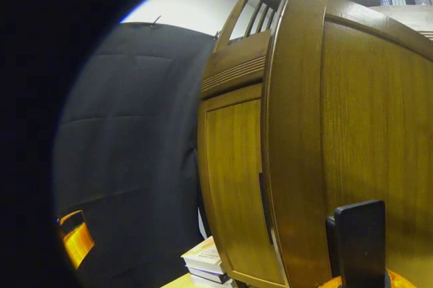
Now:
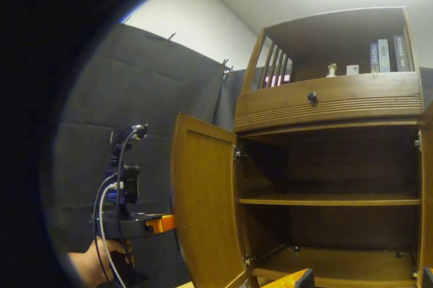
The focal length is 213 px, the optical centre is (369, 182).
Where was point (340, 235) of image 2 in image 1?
hidden
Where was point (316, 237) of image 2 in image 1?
hidden
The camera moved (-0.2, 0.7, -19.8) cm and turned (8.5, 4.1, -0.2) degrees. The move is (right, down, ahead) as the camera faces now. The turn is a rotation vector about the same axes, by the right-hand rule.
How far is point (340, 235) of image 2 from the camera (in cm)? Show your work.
Same point in image 1: hidden, so can't triangulate
Estimated depth ≈ 94.8 cm
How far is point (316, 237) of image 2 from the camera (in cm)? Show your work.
Same point in image 1: hidden, so can't triangulate
Estimated depth ≈ 95.4 cm
